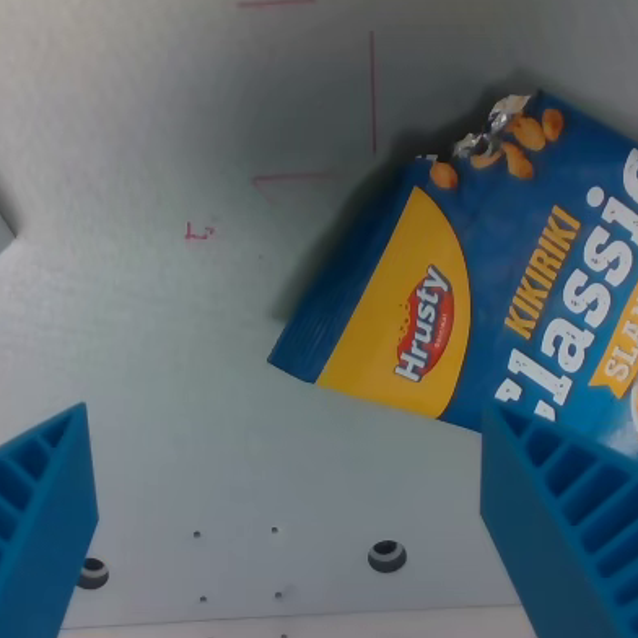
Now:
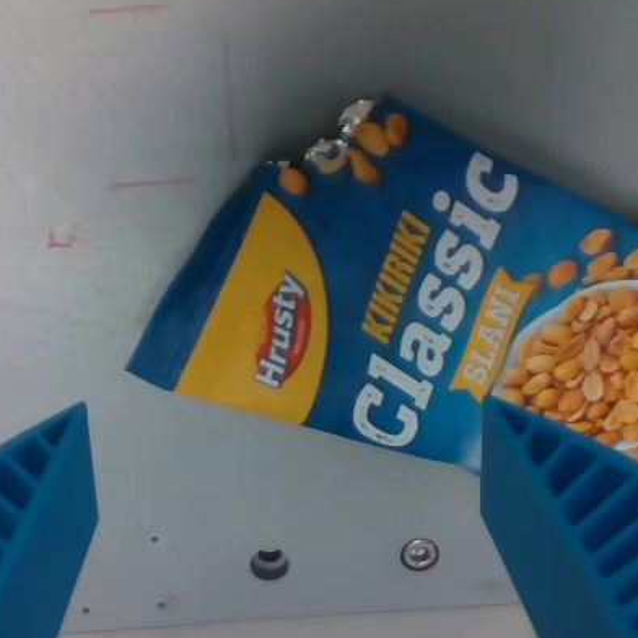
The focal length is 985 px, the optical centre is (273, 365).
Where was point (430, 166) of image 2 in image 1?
[586, 162]
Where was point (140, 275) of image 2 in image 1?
[275, 269]
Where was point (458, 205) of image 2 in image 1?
[612, 201]
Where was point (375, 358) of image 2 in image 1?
[515, 353]
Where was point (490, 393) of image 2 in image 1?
[630, 389]
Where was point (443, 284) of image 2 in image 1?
[590, 280]
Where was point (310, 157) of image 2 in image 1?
[458, 151]
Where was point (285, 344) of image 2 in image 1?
[427, 338]
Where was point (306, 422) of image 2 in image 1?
[443, 416]
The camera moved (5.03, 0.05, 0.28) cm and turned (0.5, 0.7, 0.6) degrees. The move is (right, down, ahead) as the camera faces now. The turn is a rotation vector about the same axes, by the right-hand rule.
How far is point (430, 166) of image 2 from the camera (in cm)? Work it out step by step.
Match in image 1: (586, 162)
Lens distortion: small
Corrected for the turn = (586, 162) rotated by (-0.5, -0.7, -0.6) degrees = (570, 169)
Parallax in x = 570 - 430 = 140 px
Pixels from centre = 570 - 273 = 297 px
Depth = (focal length * move right - pixels from centre * move ahead) / parallax = (985 * 5.03 - 297 * 0.28) / 140 = (4954.55 - 83.16) / 140 = 4871.39 / 140 = 34.8 cm
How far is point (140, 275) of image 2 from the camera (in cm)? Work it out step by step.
Match in image 1: (275, 269)
Lens distortion: small
Corrected for the turn = (275, 269) rotated by (-0.5, -0.7, -0.6) degrees = (262, 278)
Parallax in x = 262 - 140 = 122 px
Pixels from centre = 262 - 273 = -11 px
Depth = (focal length * move right - pixels from centre * move ahead) / parallax = (985 * 5.03 - (-11) * 0.28) / 122 = (4954.55 - (-3.08)) / 122 = 4957.63 / 122 = 40.6 cm
